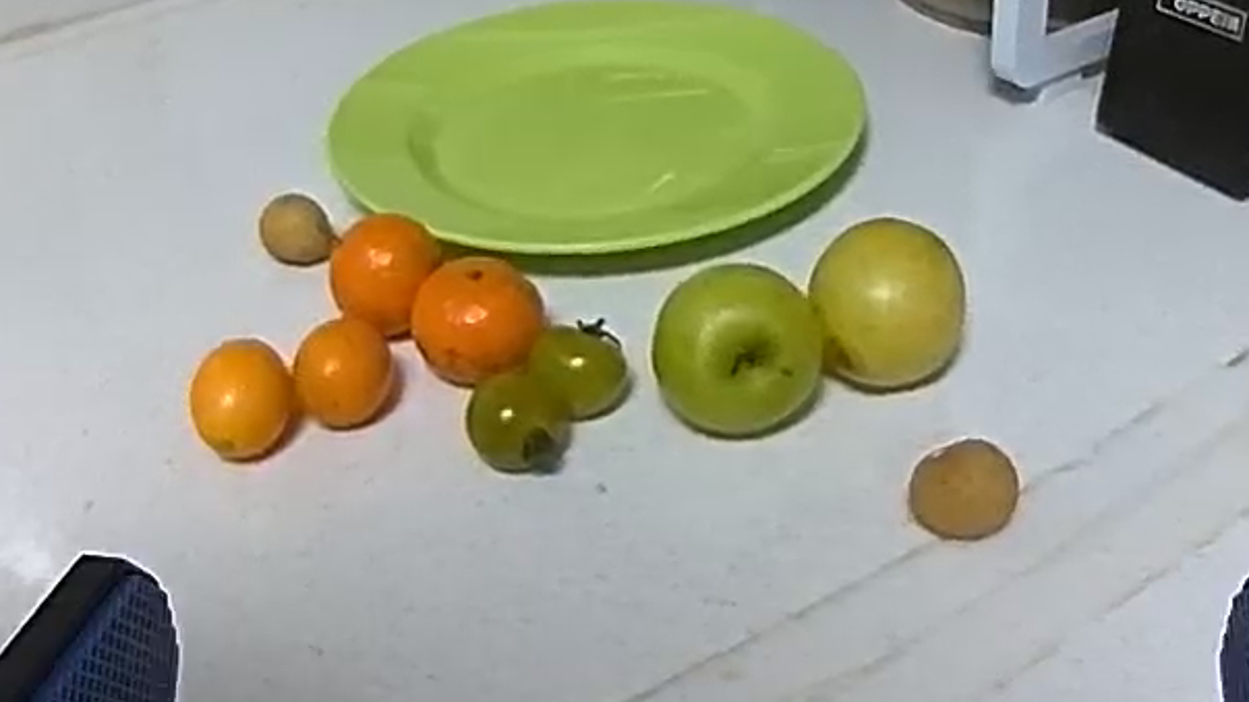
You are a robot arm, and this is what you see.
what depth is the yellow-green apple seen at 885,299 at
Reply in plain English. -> It's roughly 372 mm from the lens.
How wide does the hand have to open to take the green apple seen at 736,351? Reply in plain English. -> I'd say 50 mm.
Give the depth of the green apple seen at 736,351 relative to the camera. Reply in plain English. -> Approximately 358 mm.
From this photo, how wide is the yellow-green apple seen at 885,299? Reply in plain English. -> About 46 mm, judging by the image.
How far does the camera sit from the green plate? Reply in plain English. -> It's about 542 mm away.
